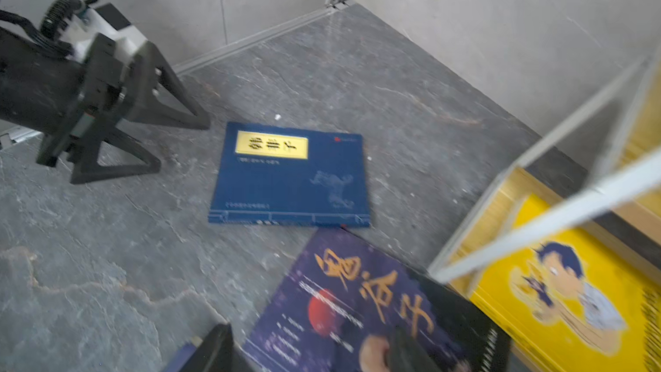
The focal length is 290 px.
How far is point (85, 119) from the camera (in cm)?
20.6
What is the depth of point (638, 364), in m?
0.259
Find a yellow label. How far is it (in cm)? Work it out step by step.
Location: (272, 146)
Edges: (236, 141), (307, 149)
Size in pixels = sqrt((307 - 236)^2 + (149 - 141)^2) = 71 px
True size: about 9.3 cm
Distance = focal length * true size / size in pixels = 290 * 9.3 / 71 = 38.0 cm
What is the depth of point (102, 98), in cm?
20.8
